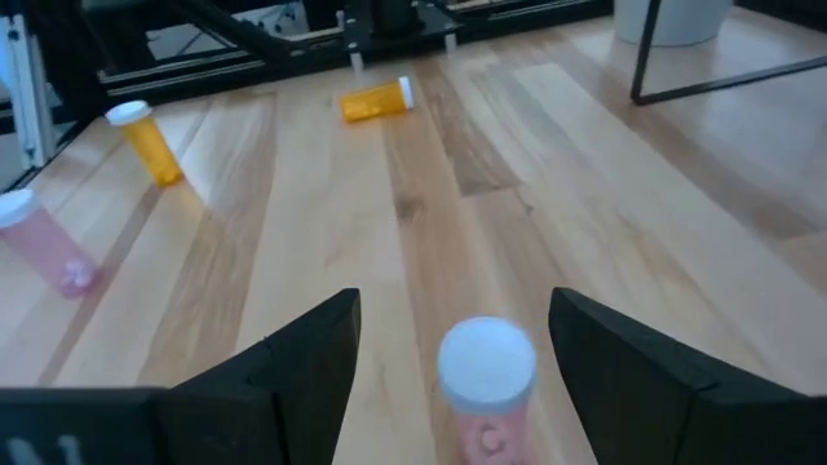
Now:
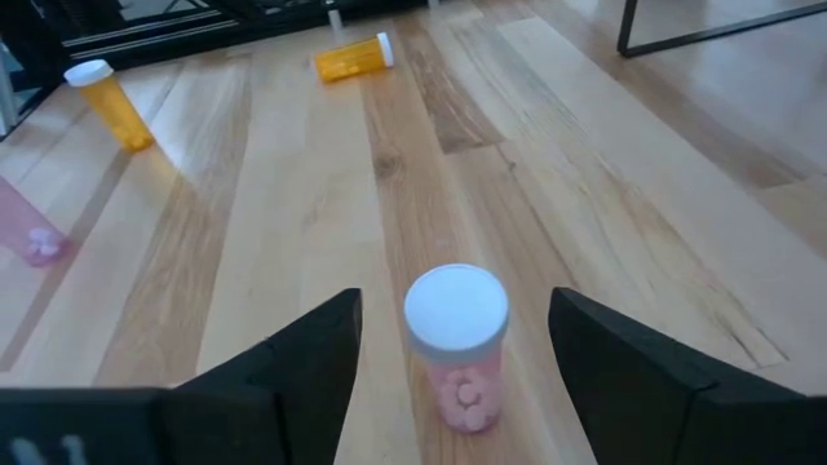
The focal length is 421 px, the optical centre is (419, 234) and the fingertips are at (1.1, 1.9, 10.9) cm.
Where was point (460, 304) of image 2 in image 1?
[489, 357]
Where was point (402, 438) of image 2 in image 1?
out of view
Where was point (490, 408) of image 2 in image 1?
[514, 457]
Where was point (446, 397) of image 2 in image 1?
[471, 443]
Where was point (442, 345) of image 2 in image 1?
[472, 398]
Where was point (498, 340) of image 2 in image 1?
[525, 397]
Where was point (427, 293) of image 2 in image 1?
[459, 348]
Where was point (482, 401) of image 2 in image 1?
[506, 448]
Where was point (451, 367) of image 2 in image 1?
[478, 416]
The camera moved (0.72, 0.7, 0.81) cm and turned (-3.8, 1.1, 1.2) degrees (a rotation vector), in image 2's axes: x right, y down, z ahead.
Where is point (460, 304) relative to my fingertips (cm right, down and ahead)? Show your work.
In image 1: (489, 357)
Lens distortion: small
Without the rotation = (489, 357) rotated by (3.8, -1.1, -1.2) degrees = (482, 326)
Shift in x = 482 − 460 = 22 px
Pixels from centre = 482 − 419 = 63 px
Depth = (focal length × move right − pixels from centre × move ahead) / shift = (421 × 0.72 − 63 × 0.81) / 22 = (303.12 − 51.03) / 22 = 252.09 / 22 = 11.5 cm
Right of the camera = (x − centre x) × depth / focal length = (460 − 419) × 11.5 / 421 = 1.1 cm
Down from the camera = (y − centre y) × depth / focal length = (304 − 234) × 11.5 / 421 = 1.9 cm
From the fingertips = (right, down, depth) − fingertips = (1.1, 1.9, 11.5) − (1.1, 1.9, 10.9) = (0.0, 0.0, 0.6) cm
Would the fingertips close on that exact spot? maybe
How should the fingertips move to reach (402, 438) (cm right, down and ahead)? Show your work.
In image 1: out of view, so can't triangulate
Depth by eye ≈ 14.6 cm
Right of the camera = (x − centre x) × depth / focal length = (402 − 419) × 14.6 / 421 = -0.6 cm
Down from the camera = (y − centre y) × depth / focal length = (438 − 234) × 14.6 / 421 = 7.1 cm
From the fingertips = (right, down, depth) − fingertips = (-0.6, 7.1, 14.6) − (1.1, 1.9, 10.9) = (-1.7, 5.2, 3.7) cm
Would the fingertips close on that exact spot? no
